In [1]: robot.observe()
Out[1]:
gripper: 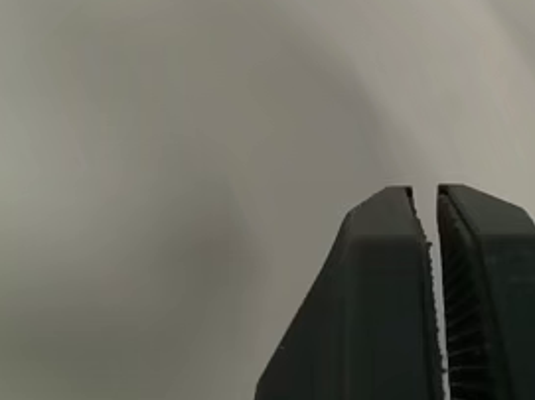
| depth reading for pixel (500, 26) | 14.0 centimetres. |
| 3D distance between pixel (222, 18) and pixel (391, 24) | 3.0 centimetres. |
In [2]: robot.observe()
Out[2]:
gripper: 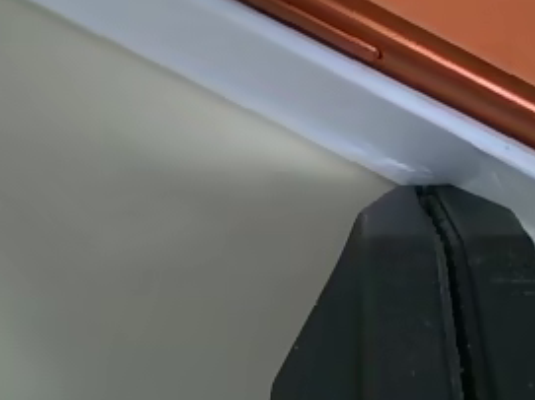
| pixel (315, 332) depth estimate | 6.8 centimetres. |
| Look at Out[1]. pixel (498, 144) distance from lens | 13.3 centimetres. |
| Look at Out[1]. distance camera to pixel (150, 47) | 13.0 centimetres. |
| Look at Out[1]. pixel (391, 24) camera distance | 13.7 centimetres. |
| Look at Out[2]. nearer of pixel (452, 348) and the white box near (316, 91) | Pixel (452, 348). |
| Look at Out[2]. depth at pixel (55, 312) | 8.8 centimetres. |
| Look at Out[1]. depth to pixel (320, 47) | 13.3 centimetres. |
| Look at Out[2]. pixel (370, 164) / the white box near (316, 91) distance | 1.5 centimetres. |
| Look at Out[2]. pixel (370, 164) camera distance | 9.7 centimetres. |
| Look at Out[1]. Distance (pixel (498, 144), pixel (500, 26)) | 2.4 centimetres. |
